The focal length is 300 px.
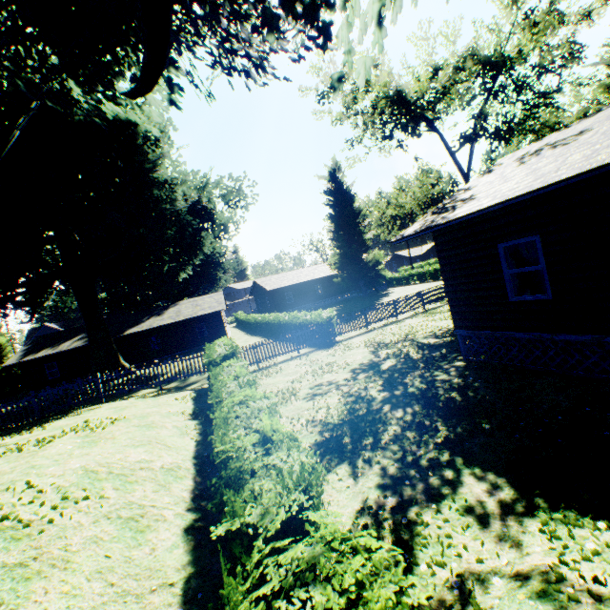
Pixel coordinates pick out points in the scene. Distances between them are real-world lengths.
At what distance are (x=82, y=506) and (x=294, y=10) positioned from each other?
911 centimetres

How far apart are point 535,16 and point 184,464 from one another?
2773cm

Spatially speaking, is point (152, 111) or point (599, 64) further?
point (599, 64)

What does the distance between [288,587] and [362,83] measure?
29.3 ft

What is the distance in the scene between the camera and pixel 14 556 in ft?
14.0

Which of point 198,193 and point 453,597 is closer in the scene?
point 453,597

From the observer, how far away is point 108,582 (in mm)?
4254

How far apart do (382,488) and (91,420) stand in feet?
31.0

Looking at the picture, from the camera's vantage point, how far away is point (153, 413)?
33.7 ft

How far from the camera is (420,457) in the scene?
19.3ft

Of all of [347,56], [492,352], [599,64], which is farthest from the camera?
[599,64]

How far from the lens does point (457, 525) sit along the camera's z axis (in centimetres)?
418

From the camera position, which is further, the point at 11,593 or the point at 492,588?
the point at 11,593

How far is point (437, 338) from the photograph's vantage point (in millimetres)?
13688

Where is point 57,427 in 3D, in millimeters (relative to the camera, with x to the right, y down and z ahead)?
(-8040, 3981, 9914)

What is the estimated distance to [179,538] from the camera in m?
5.13

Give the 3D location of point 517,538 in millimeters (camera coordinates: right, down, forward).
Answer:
(2681, 2946, 3855)

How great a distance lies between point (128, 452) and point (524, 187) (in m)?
10.7

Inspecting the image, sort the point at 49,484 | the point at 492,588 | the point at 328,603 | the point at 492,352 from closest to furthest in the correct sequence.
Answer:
1. the point at 328,603
2. the point at 492,588
3. the point at 49,484
4. the point at 492,352

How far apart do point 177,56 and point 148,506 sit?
325 inches

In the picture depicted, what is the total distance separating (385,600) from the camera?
6.03ft

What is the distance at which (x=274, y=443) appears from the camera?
455 centimetres

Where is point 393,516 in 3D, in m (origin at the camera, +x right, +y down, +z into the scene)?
(1.35, 3.24, 4.68)
